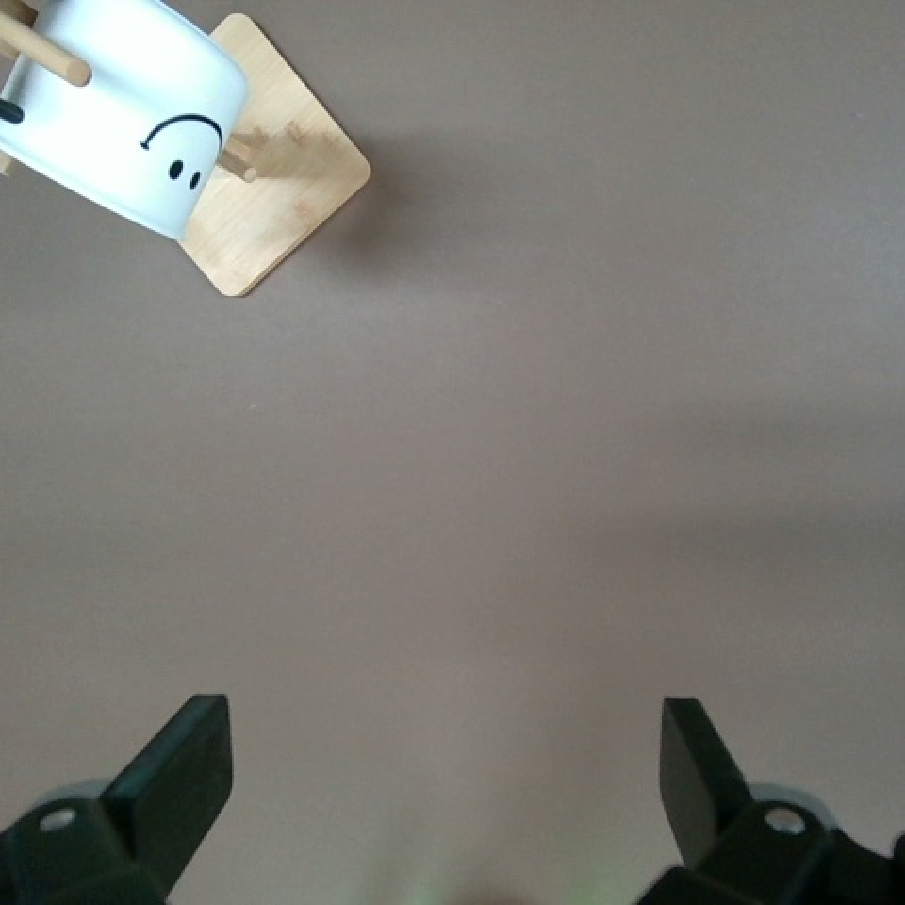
**What's the planar correction from the current tool axis to the cup? I need it in m. Answer in a sentence.**
The end effector points straight at the cup after shifting 0.147 meters to the left and 0.188 meters up.

**Is the gripper going to be short of the cup even after moving 0.4 meters in the direction it points? Return a boolean.**
False

